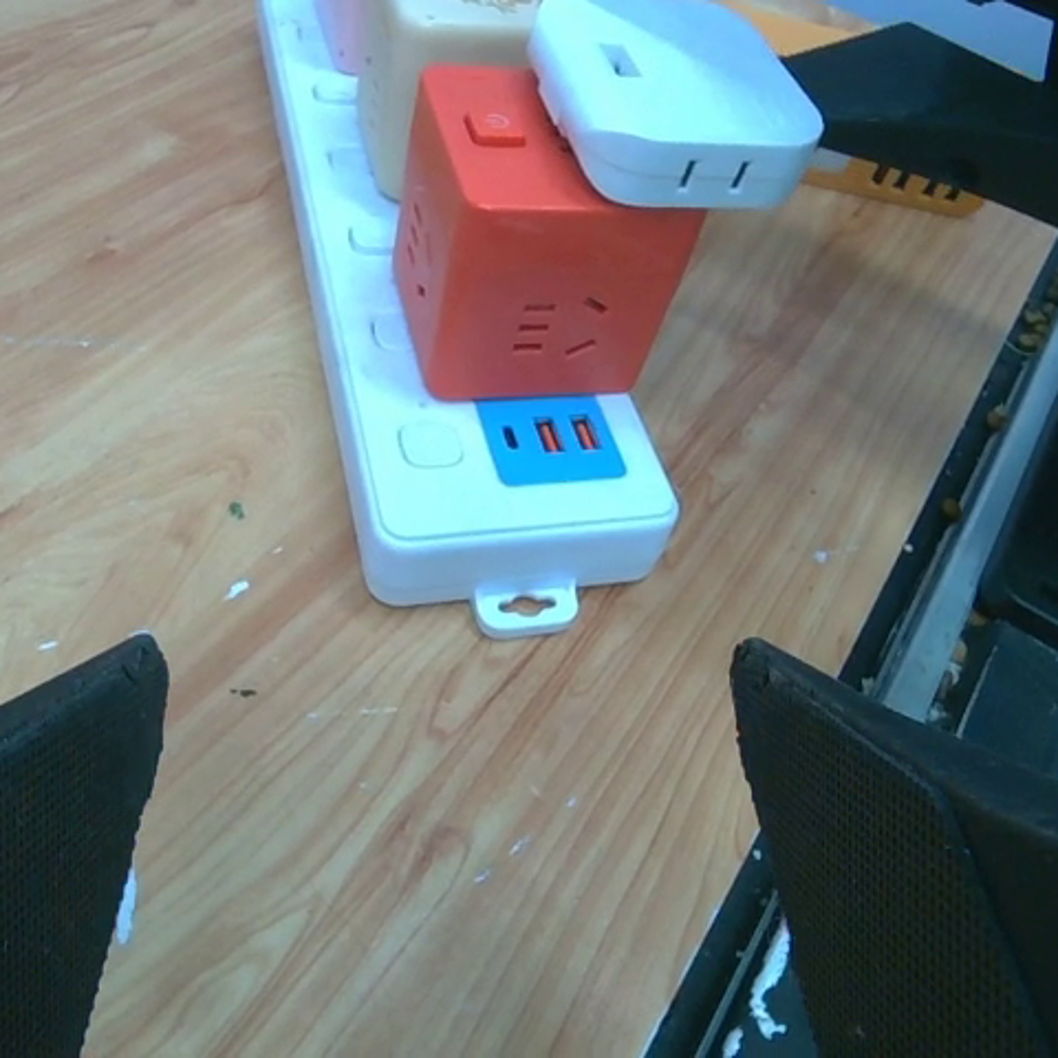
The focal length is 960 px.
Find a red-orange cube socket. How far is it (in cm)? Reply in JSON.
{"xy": [541, 270], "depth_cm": 21.7}
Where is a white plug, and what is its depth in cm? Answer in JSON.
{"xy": [691, 122], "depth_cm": 20.0}
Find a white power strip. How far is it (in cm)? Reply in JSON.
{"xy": [483, 541], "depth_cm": 22.6}
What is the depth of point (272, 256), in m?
0.32
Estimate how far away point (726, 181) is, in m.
0.20
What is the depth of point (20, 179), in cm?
33.1
